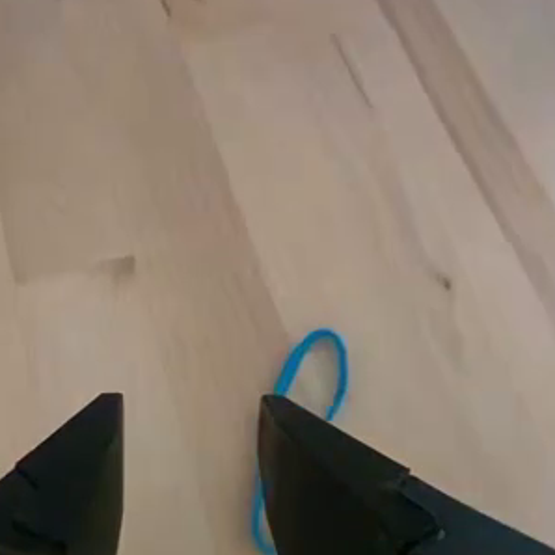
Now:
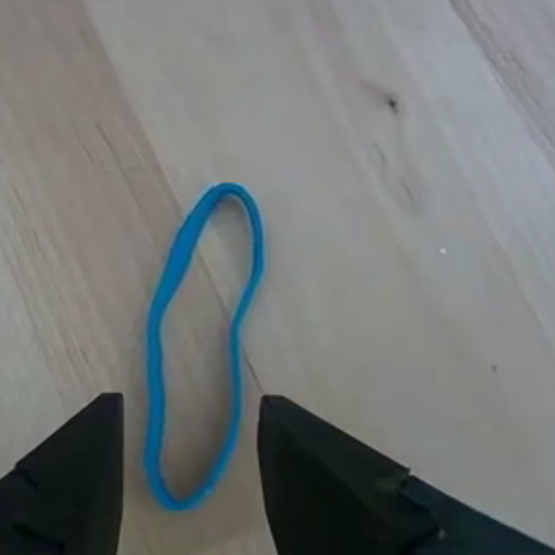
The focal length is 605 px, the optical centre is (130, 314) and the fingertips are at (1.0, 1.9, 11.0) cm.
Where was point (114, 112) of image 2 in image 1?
[247, 267]
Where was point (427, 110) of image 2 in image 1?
[472, 292]
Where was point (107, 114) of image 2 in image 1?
[242, 268]
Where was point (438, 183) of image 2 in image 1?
[477, 346]
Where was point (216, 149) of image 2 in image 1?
[319, 302]
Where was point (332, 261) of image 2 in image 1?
[396, 394]
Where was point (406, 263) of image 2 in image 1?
[450, 402]
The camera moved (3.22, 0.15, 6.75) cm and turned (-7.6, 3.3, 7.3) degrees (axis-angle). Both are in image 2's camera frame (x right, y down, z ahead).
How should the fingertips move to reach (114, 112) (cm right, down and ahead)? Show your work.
Same point in image 1: (247, 267)
Lens distortion: small
Corrected for the turn = (247, 267) rotated by (7.6, -3.3, -7.3) degrees = (201, 173)
Parallax in x = 201 - 114 = 87 px
Pixels from centre = 201 - 130 = 71 px
Depth = (focal length * move right - pixels from centre * move ahead) / parallax = (605 * 3.22 - 71 * 6.75) / 87 = (1948.1 - 479.25) / 87 = 1468.85 / 87 = 16.9 cm
Right of the camera = (x - centre x) * depth / focal length = (114 - 130) * 16.9 / 605 = -0.4 cm
Down from the camera = (y - centre y) * depth / focal length = (112 - 314) * 16.9 / 605 = -5.6 cm
From the fingertips = (right, down, depth) - fingertips = (-0.4, -5.6, 16.9) - (1.0, 1.9, 11.0) = (-1.4, -7.5, 5.9) cm
Between the fingers? no
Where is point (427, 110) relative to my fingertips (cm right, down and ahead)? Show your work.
Same point in image 1: (472, 292)
Lens distortion: small
Corrected for the turn = (472, 292) rotated by (7.6, -3.3, -7.3) degrees = (423, 172)
Parallax in y = 172 - 110 = 62 px
Pixels from centre = 172 - 314 = -142 px
Depth = (focal length * move down - pixels from centre * move ahead) / parallax = (605 * 0.15 - (-142) * 6.75) / 62 = (90.75 - (-958.5)) / 62 = 1049.25 / 62 = 16.9 cm
Right of the camera = (x - centre x) * depth / focal length = (427 - 130) * 16.9 / 605 = 8.3 cm
Down from the camera = (y - centre y) * depth / focal length = (110 - 314) * 16.9 / 605 = -5.7 cm
From the fingertips = (right, down, depth) - fingertips = (8.3, -5.7, 16.9) - (1.0, 1.9, 11.0) = (7.3, -7.6, 5.9) cm
Between the fingers? no
